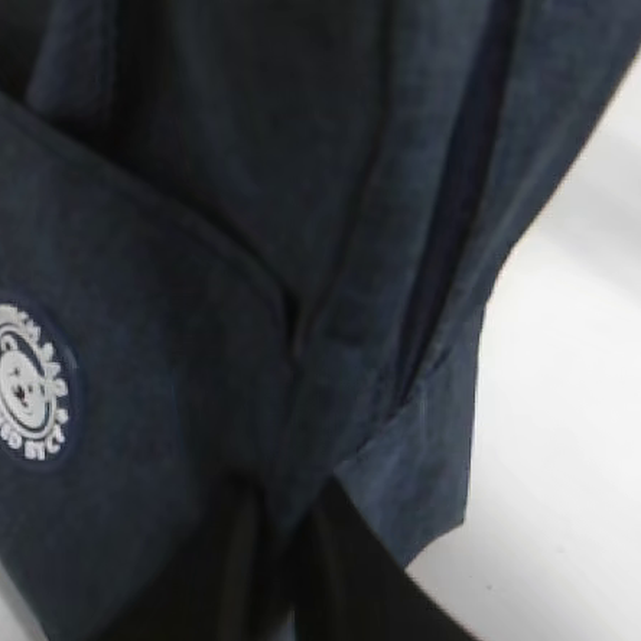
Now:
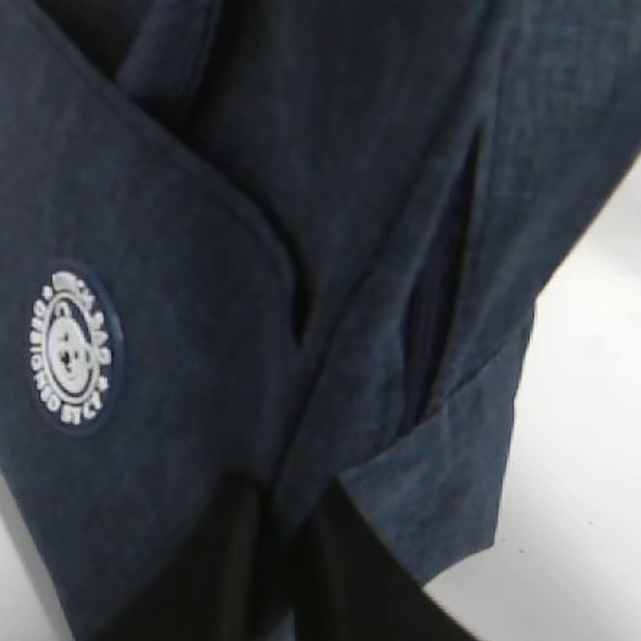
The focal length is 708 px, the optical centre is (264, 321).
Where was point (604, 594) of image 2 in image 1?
[579, 625]
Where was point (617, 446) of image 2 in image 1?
[586, 460]
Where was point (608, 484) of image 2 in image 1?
[579, 502]
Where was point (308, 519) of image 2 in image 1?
on the gripper
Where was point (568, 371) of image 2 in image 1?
[532, 382]
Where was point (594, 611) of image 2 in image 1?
out of view
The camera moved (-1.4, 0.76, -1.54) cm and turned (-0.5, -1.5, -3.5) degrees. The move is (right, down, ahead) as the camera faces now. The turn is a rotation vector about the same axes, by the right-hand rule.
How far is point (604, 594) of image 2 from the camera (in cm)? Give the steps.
Match in image 1: (579, 625)
Lens distortion: small
Without the rotation = (579, 625) rotated by (0.5, 1.5, 3.5) degrees = (581, 641)
Shift in y = 641 - 594 = 47 px
Pixels from centre = 641 - 321 = 320 px
Depth = (focal length * move down - pixels from centre * move ahead) / shift = (708 * 0.76 - 320 * (-1.54)) / 47 = (538.08 - (-492.8)) / 47 = 1030.88 / 47 = 21.9 cm
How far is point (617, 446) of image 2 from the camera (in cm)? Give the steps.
Match in image 1: (586, 460)
Lens distortion: small
Without the rotation = (586, 460) rotated by (0.5, 1.5, 3.5) degrees = (599, 475)
Shift in y = 475 - 446 = 29 px
Pixels from centre = 475 - 321 = 154 px
Depth = (focal length * move down - pixels from centre * move ahead) / shift = (708 * 0.76 - 154 * (-1.54)) / 29 = (538.08 - (-237.16)) / 29 = 775.24 / 29 = 26.7 cm
